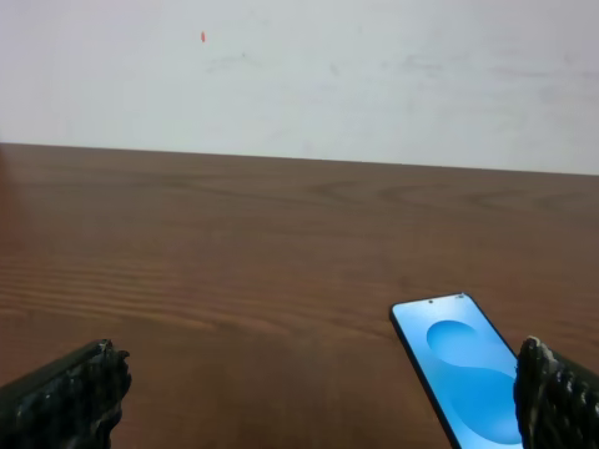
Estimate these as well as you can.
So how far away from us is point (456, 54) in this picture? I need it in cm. approx. 51.9 cm
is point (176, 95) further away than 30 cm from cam yes
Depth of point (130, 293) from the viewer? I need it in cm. approx. 36.2 cm
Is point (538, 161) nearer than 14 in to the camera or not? no
